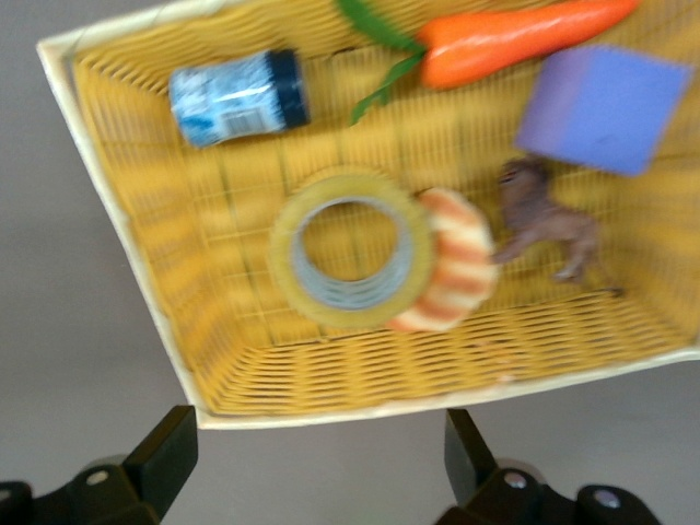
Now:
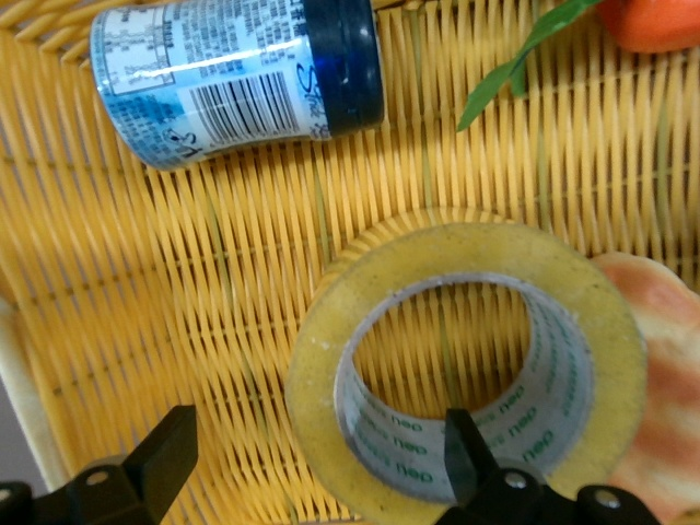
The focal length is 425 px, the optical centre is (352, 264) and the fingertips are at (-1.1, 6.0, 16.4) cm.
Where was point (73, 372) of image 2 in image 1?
[157, 254]
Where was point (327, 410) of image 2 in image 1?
[287, 264]
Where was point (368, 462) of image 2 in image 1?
[309, 290]
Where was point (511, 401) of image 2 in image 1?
[386, 267]
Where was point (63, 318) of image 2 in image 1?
[150, 226]
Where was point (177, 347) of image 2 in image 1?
[203, 244]
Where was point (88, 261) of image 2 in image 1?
[158, 196]
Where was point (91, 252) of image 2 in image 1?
[159, 190]
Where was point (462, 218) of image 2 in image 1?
[354, 170]
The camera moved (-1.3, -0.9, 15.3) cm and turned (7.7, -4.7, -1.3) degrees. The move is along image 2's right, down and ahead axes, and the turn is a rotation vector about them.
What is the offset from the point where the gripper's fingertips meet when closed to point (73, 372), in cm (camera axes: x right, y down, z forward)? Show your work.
In image 1: (157, 254)
Lens distortion: small
Corrected for the turn = (157, 254) rotated by (-7.7, 4.7, 1.3) degrees = (197, 307)
Disparity in x = 197 - 73 = 124 px
Pixels from centre = 197 - 352 = -155 px
Depth = (focal length × move right - pixels from centre × move ahead) / disparity = (425 × (-1.3) - (-155) × 15.3) / 124 = (-552.5 - (-2371.5)) / 124 = 1819 / 124 = 14.7 cm
Right of the camera ≈ -9.8 cm
Down from the camera ≈ 3.8 cm
From the fingertips = (right, down, depth) - fingertips = (-9.8, 3.8, 14.7) - (-1.1, 6.0, 16.4) = (-8.7, -2.2, -1.7) cm
Would closing now pinch that exact spot? no
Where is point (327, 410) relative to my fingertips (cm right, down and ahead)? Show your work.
In image 1: (287, 264)
Lens distortion: small
Corrected for the turn = (287, 264) rotated by (-7.7, 4.7, 1.3) degrees = (321, 320)
Disparity in y = 320 - 410 = -90 px
Pixels from centre = 320 - 264 = 56 px
Depth = (focal length × move down - pixels from centre × move ahead) / disparity = (425 × (-0.9) - 56 × 15.3) / (-90) = (-382.5 - 856.8) / (-90) = -1239.3 / (-90) = 13.8 cm
Right of the camera = (x - centre x) × depth / focal length = (327 - 352) × 13.8 / 425 = -0.8 cm
Down from the camera = (y - centre y) × depth / focal length = (410 - 264) × 13.8 / 425 = 4.7 cm
From the fingertips = (right, down, depth) - fingertips = (-0.8, 4.7, 13.8) - (-1.1, 6.0, 16.4) = (0.3, -1.3, -2.6) cm
Would closing now pinch that exact spot? maybe
